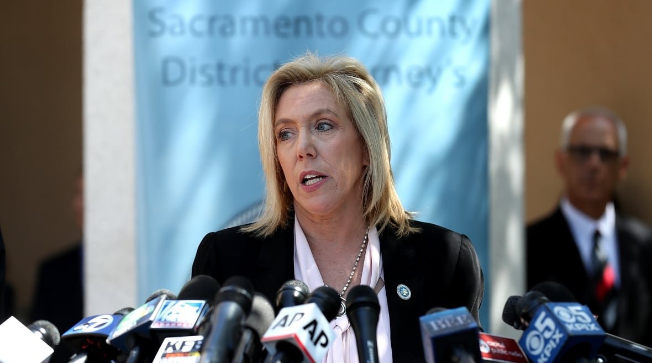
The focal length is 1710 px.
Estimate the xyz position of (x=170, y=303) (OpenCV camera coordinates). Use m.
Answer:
(-0.42, 0.33, 4.57)

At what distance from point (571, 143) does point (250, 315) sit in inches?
353

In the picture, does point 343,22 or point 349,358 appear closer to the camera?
point 349,358

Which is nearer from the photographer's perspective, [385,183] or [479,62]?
[385,183]

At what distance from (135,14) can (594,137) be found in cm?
517

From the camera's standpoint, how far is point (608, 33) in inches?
548

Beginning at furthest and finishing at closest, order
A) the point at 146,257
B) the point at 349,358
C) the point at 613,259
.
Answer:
the point at 613,259 > the point at 146,257 > the point at 349,358

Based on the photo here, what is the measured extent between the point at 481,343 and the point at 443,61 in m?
4.74

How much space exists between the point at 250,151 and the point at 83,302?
3033mm

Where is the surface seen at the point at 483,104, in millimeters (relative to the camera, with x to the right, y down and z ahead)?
(846, -412, 9157)

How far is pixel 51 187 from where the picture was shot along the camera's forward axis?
1470 cm

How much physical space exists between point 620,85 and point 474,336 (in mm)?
10031

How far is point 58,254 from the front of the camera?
43.3ft

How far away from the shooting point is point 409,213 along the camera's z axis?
7.40m

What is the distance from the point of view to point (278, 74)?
23.1ft

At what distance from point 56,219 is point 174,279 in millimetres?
6083

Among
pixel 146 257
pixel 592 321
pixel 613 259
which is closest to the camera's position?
pixel 592 321

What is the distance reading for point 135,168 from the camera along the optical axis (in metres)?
8.90

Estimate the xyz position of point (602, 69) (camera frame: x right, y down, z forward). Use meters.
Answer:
(2.28, -0.92, 14.06)

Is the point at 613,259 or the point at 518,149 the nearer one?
the point at 518,149

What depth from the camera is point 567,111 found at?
1424 cm

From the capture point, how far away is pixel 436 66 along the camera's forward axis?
9.00 m

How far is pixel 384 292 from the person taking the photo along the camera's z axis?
6.55 m
